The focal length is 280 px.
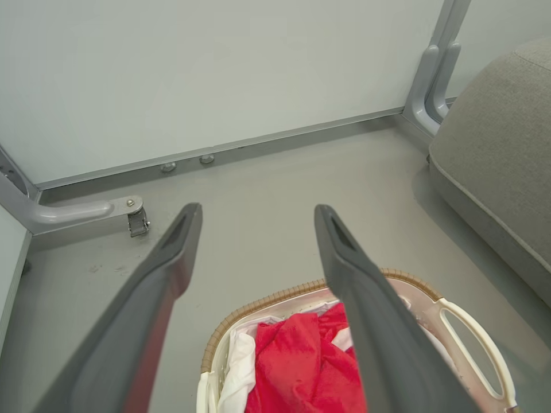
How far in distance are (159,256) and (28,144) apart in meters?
0.620

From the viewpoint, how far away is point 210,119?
601 millimetres

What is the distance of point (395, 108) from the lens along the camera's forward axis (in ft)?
2.551

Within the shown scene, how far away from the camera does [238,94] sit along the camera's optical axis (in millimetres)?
582

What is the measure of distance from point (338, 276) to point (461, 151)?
0.533m

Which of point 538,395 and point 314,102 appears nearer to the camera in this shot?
point 538,395

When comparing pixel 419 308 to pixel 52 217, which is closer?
pixel 419 308

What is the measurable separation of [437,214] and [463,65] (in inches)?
17.04

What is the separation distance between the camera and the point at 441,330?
1.155ft

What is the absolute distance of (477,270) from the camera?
54.8 centimetres

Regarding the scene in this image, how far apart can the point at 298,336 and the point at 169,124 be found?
47.8 cm

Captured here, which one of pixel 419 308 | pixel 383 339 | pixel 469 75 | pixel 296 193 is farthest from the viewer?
pixel 469 75

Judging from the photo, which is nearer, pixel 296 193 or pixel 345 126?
pixel 296 193

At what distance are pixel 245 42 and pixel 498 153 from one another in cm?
46.3

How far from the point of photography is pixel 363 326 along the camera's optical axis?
0.236 feet

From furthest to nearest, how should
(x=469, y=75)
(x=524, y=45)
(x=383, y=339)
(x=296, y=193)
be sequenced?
(x=469, y=75) > (x=296, y=193) > (x=524, y=45) > (x=383, y=339)

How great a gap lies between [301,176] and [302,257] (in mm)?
230

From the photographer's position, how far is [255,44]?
20.49 inches

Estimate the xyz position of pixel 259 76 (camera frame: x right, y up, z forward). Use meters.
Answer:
(-0.033, 0.271, 0.570)

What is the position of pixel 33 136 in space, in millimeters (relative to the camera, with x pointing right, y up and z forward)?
(-463, 135, 484)

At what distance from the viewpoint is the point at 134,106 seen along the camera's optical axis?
519mm

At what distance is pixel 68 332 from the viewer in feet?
1.464

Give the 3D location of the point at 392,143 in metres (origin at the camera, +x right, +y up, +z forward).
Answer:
(0.321, 0.176, 0.796)
